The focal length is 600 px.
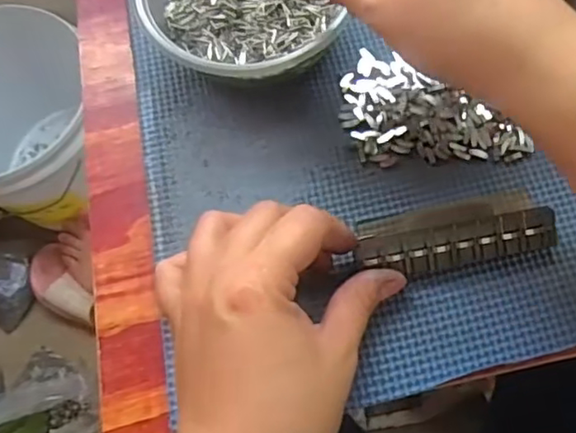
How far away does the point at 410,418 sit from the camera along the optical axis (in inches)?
38.30

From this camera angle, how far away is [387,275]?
27.9 centimetres

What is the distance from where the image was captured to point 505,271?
28.7cm

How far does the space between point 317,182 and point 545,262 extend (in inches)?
4.79

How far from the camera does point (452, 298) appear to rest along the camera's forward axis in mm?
288

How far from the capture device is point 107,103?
1.175 feet

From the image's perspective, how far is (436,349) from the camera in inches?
11.08

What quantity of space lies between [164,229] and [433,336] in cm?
14.6

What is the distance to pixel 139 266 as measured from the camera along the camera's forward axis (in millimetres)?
323

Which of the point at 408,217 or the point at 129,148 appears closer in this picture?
the point at 408,217

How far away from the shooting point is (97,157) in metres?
0.345

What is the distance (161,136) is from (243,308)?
142 mm

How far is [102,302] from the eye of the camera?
316 millimetres

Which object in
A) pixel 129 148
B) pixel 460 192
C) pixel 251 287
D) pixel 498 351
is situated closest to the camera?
pixel 251 287

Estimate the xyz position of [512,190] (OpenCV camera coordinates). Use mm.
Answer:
(117, -14, 303)

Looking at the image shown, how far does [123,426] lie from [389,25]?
216 mm

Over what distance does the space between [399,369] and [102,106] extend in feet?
0.732

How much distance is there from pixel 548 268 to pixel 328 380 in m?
0.128

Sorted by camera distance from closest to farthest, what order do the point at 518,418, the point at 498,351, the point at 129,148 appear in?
1. the point at 498,351
2. the point at 129,148
3. the point at 518,418

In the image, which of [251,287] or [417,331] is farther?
[417,331]

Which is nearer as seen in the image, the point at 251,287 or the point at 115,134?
the point at 251,287

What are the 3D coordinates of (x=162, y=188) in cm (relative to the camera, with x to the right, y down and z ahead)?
(-6.6, -1.5, 32.4)

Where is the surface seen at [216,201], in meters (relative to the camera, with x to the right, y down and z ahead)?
(-0.037, -0.008, 0.319)
